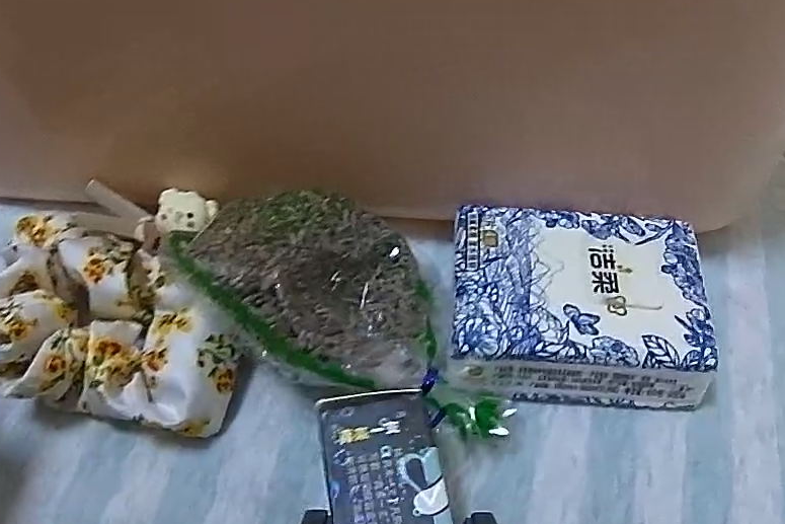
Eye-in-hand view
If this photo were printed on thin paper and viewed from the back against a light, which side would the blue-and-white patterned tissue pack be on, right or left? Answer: left
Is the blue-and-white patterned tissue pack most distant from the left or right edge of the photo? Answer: left
